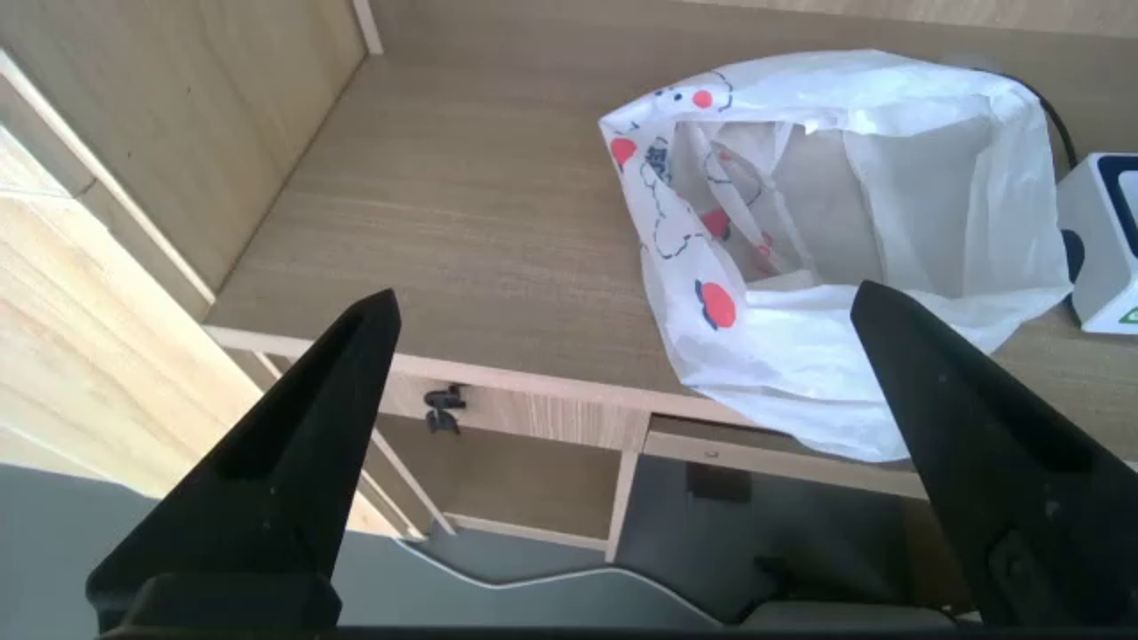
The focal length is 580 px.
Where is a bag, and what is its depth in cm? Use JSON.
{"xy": [836, 232], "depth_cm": 45.0}
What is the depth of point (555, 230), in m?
0.46
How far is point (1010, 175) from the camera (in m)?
0.39
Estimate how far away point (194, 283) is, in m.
0.41
